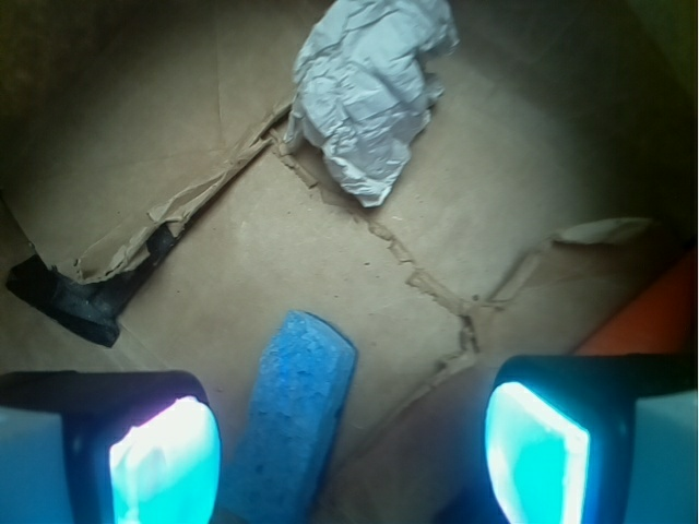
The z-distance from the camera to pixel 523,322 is 0.119 m.
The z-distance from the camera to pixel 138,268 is 0.129 m.
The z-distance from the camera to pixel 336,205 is 0.136 m.
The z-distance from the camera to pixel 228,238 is 0.136 m.
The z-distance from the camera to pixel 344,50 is 0.089 m.
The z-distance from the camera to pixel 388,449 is 0.119 m.
